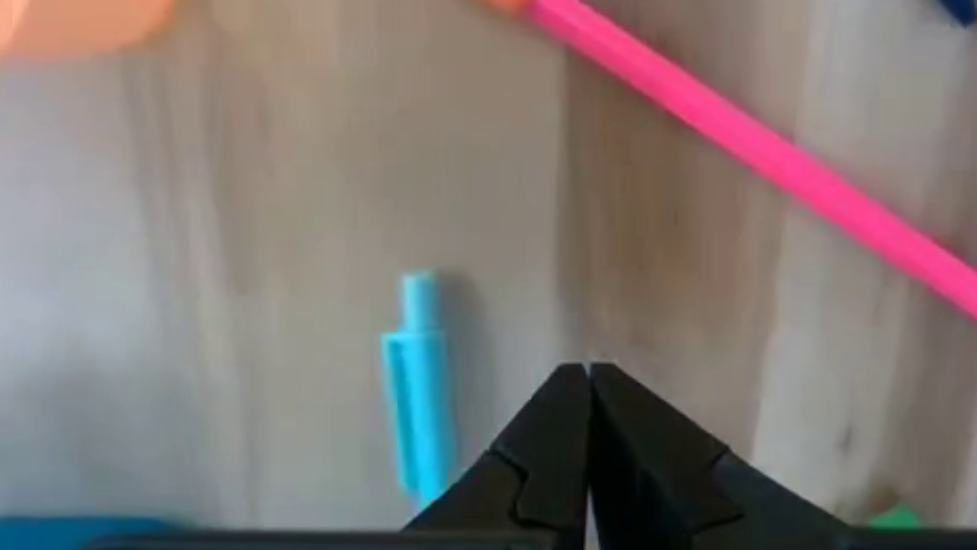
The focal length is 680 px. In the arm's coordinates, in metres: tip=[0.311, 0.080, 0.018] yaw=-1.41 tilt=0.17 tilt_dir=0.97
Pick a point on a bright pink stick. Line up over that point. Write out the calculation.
Bright pink stick: pixel (798, 172)
Where the gripper would land: (604, 340)
Offset right in the image ≈ 0.035 m
Offset up in the image ≈ 0.034 m
Image right, in the arm's axes = (cos(yaw), sin(yaw)) = (cos(-1.41), sin(-1.41)) = (0.160, -0.987)
Image up, in the arm's axes = (-sin(yaw), cos(yaw)) = (0.987, 0.160)
Move = offset right * image right + offset up * image up = 0.035 * (0.160, -0.987) + 0.034 * (0.987, 0.160) = (0.039, -0.029) m
New position = tip + move = (0.311, 0.080) + (0.039, -0.029) = (0.350, 0.051) m
Length of the move = sqrt(0.039^2 + (-0.029)^2) = 0.049 m
Lined up before the move (within 0.02 m)? 0.049 >= 0.02, so no
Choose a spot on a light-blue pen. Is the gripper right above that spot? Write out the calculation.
Light-blue pen: pixel (417, 381)
Where the gripper would land: (604, 340)
Offset right in the image ≈ -0.038 m
Offset up in the image ≈ -0.009 m
Image right, in the arm's axes = (cos(yaw), sin(yaw)) = (cos(-1.41), sin(-1.41)) = (0.160, -0.987)
Image up, in the arm's axes = (-sin(yaw), cos(yaw)) = (0.987, 0.160)
Move = offset right * image right + offset up * image up = -0.038 * (0.160, -0.987) + (-0.009) * (0.987, 0.160) = (-0.015, 0.036) m
New position = tip + move = (0.311, 0.080) + (-0.015, 0.036) = (0.296, 0.116) m
Length of the move = sqrt((-0.015)^2 + 0.036^2) = 0.039 m
Lined up (within 0.02 m)? 0.039 >= 0.02, so no
